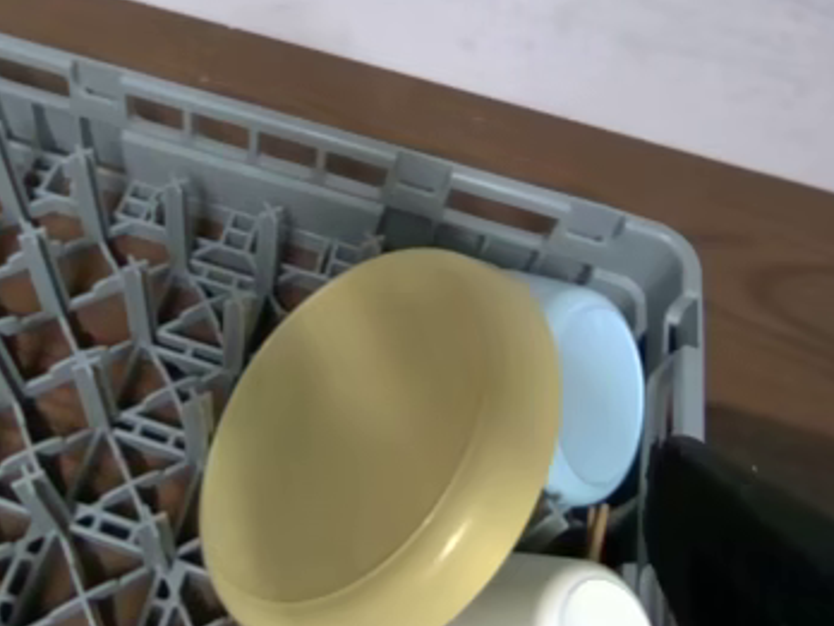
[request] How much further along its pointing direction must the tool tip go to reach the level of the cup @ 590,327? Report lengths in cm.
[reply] Around 23.2cm to go.
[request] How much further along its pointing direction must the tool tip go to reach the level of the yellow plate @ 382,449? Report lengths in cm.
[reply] Around 15.4cm to go.
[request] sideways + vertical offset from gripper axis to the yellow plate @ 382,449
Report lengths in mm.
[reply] The sideways and vertical offset from the gripper's axis to the yellow plate @ 382,449 is 30mm to the right and 140mm down.
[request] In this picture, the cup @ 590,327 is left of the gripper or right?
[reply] Pretty sure it's right.
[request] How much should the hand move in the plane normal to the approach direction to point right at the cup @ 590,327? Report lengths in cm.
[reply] The sideways and vertical offset from the gripper's axis to the cup @ 590,327 is 13.4cm to the right and 13.9cm down.
